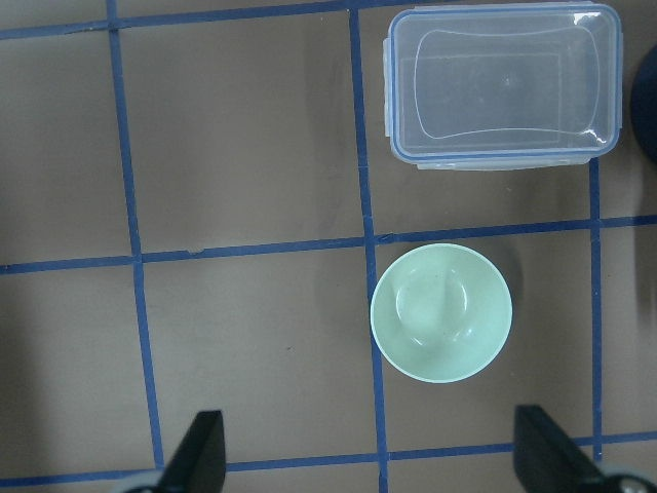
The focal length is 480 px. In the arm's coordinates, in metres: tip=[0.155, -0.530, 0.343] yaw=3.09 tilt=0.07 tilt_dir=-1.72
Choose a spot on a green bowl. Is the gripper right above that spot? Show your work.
Green bowl: pixel (441, 310)
Going straight down, the gripper lands at: (343, 292)
Gap right in the image ≈ 0.103 m
Gap up in the image ≈ -0.021 m
Image right, in the arm's axes = (cos(yaw), sin(yaw)) = (cos(3.09), sin(3.09)) = (-0.999, 0.052)
Image up, in the arm's axes = (-sin(yaw), cos(yaw)) = (-0.052, -0.999)
Move = gap right · image right + gap up · image up = 0.103 · (-0.999, 0.052) + (-0.021) · (-0.052, -0.999) = (-0.102, 0.026) m
New position = tip + move = (0.155, -0.530) + (-0.102, 0.026) = (0.053, -0.504) m
Length of the move = √((-0.102)² + 0.026²) = 0.105 m
Lined up (within 0.02 m)? 0.105 ≥ 0.02, so no
